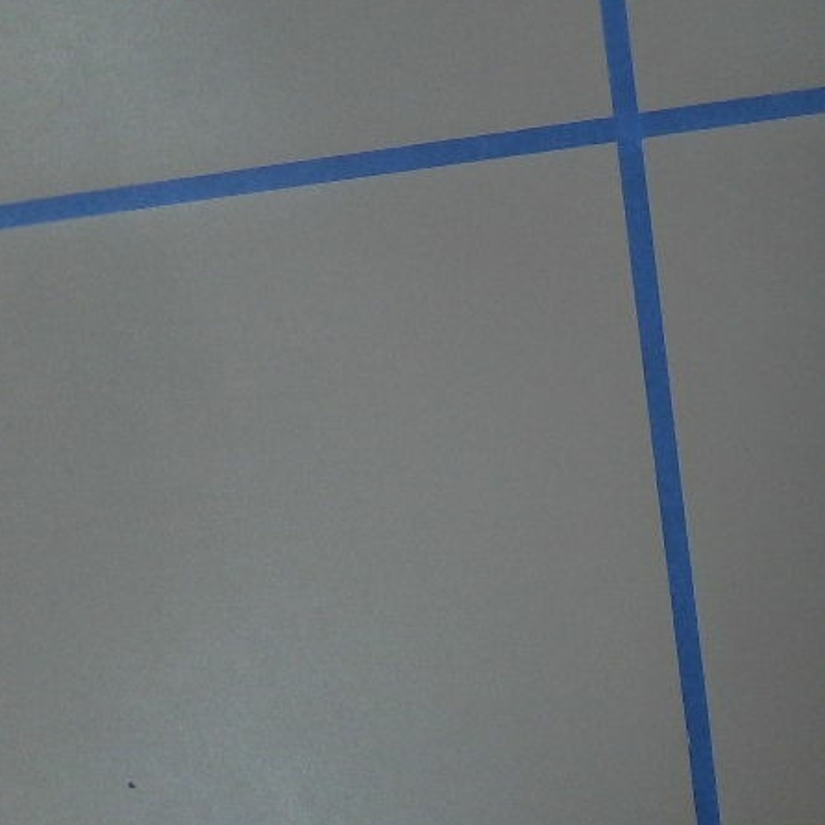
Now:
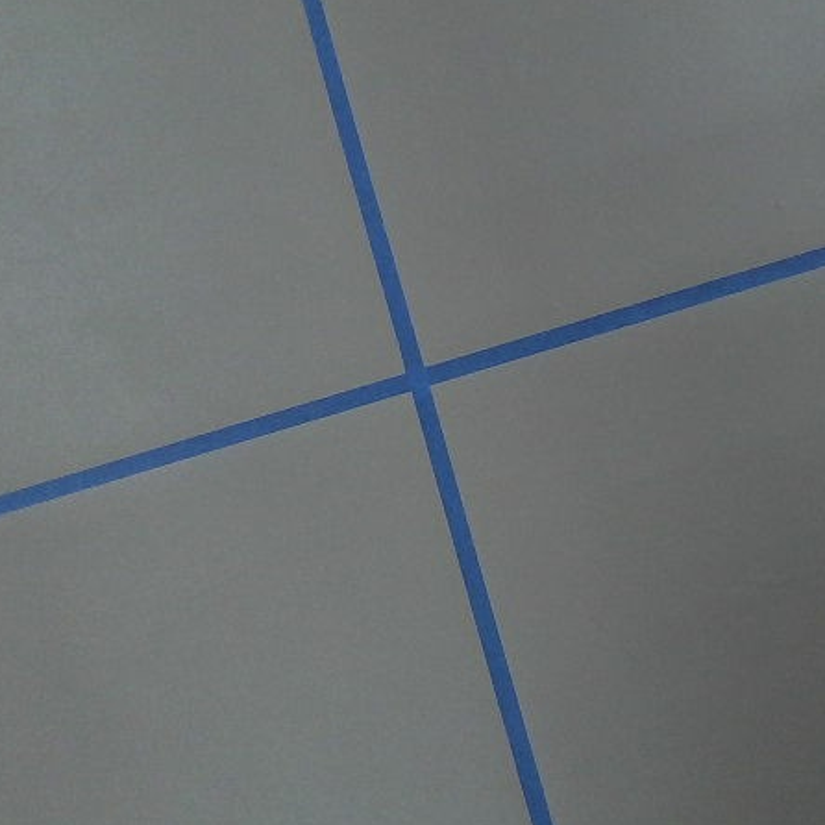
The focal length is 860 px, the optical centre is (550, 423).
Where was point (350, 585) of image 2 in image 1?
[503, 376]
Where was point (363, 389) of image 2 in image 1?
[555, 129]
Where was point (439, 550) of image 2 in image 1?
[620, 350]
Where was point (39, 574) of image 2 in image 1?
[117, 300]
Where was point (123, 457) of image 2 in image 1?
[234, 169]
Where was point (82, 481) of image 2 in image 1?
[180, 192]
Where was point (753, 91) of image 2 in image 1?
out of view
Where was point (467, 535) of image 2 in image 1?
[658, 338]
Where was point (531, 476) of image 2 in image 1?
[753, 277]
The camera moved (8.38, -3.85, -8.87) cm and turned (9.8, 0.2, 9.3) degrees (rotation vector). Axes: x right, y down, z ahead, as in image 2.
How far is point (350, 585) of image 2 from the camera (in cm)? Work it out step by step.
Same point in image 1: (503, 376)
Lens distortion: small
With the camera's turn undone = (503, 376) rotated by (-9.8, -0.2, -9.3) degrees = (505, 532)
Parallax in x = 505 - 350 = 155 px
Pixels from centre = 505 - 550 = -45 px
Depth = (focal length * move right - pixels from centre * move ahead) / parallax = (860 * 8.38 - (-45) * (-8.87)) / 155 = (7206.8 - 399.15) / 155 = 6807.65 / 155 = 43.9 cm
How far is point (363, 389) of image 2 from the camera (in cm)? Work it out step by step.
Same point in image 1: (555, 129)
Lens distortion: small
With the camera's turn undone = (555, 129) rotated by (-9.8, -0.2, -9.3) degrees = (518, 288)
Parallax in x = 518 - 363 = 155 px
Pixels from centre = 518 - 550 = -32 px
Depth = (focal length * move right - pixels from centre * move ahead) / parallax = (860 * 8.38 - (-32) * (-8.87)) / 155 = (7206.8 - 283.84) / 155 = 6922.96 / 155 = 44.7 cm
